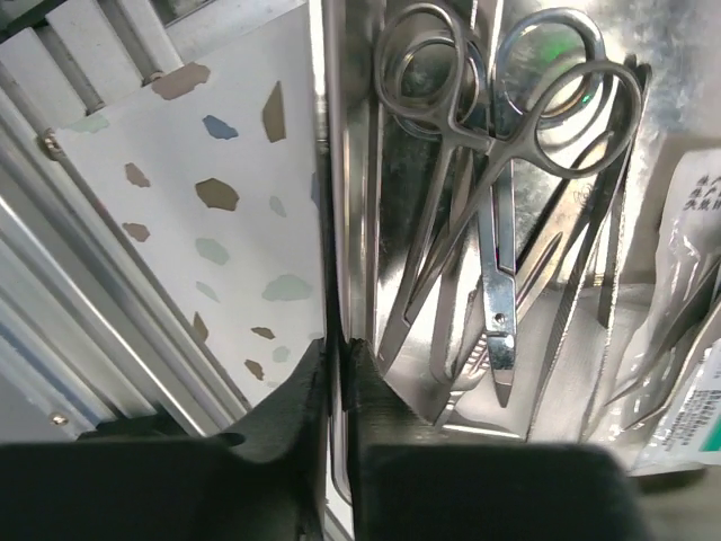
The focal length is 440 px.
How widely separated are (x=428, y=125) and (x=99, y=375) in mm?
207

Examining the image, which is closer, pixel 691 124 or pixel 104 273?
pixel 691 124

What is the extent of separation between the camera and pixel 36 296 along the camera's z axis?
0.200 m

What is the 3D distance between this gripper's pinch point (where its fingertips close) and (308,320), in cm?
3.7

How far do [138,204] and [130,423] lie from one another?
0.143 metres

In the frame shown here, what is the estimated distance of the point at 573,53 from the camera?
0.372 feet

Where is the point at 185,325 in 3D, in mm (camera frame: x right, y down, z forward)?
(-88, 25, 211)

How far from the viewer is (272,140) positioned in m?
0.142

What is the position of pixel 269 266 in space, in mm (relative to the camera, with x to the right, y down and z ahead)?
(-38, -3, 170)

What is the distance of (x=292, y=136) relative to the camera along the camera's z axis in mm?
140

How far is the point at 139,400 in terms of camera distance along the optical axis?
23.2 centimetres

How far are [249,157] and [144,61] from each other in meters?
0.055

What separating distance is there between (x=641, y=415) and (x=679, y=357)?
0.033 m

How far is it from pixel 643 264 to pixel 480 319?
0.187 ft

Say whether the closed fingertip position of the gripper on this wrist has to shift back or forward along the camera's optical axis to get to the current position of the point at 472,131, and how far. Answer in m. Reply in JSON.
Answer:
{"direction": "back", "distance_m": 0.020}

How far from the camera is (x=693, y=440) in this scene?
178 millimetres

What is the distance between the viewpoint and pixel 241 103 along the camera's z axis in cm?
13.7

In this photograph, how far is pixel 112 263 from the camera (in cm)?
20.2

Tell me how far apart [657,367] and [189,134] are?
190 millimetres

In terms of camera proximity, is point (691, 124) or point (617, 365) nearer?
point (691, 124)

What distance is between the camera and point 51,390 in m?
0.234

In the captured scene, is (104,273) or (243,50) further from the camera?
(104,273)

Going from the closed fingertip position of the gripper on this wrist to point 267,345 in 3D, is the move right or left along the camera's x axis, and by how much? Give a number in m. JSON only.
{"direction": "left", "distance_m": 0.036}

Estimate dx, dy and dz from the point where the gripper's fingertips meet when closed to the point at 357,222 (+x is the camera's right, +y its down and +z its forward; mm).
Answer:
(5, -42, 1)

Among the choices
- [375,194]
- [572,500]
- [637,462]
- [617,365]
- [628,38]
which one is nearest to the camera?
[572,500]

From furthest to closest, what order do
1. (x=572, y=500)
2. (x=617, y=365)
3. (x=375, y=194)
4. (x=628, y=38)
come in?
(x=617, y=365), (x=375, y=194), (x=628, y=38), (x=572, y=500)

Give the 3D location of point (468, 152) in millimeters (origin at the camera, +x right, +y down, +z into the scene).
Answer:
(30, -36, 132)
